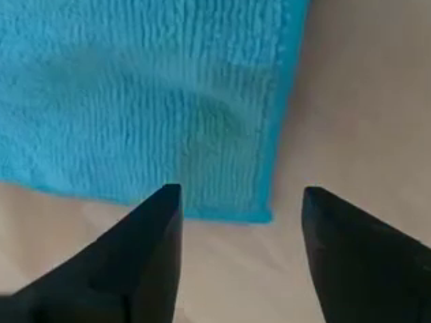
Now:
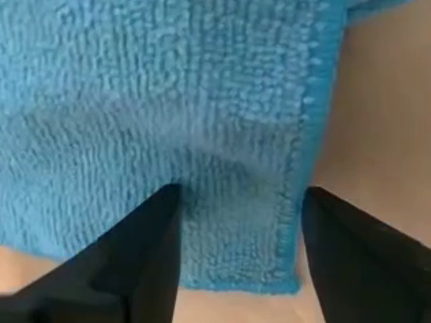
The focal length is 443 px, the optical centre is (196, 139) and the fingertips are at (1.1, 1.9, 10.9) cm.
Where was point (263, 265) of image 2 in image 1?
[241, 197]
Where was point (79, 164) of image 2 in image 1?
[86, 105]
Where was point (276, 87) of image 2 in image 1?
[256, 38]
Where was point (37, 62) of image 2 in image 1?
[54, 16]
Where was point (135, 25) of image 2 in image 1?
out of view
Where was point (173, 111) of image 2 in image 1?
[171, 58]
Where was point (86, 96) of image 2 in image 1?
[97, 45]
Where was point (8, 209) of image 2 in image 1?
[18, 148]
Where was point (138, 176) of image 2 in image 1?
[136, 116]
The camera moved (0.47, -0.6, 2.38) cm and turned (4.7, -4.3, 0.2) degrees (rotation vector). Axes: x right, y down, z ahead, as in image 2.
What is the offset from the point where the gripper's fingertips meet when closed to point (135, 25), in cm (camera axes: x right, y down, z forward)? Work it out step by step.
In image 1: out of view, so can't triangulate
Depth ≈ 10.1 cm
Right of the camera = (x - centre x) × depth / focal length = (135 - 196) × 10.1 / 443 = -1.4 cm
Down from the camera = (y - centre y) × depth / focal length = (25 - 139) × 10.1 / 443 = -2.6 cm
Offset = (right, down, depth) - fingertips = (-1.4, -2.6, 10.1) - (1.1, 1.9, 10.9) = (-2.5, -4.5, -0.8) cm
Between the fingers? no
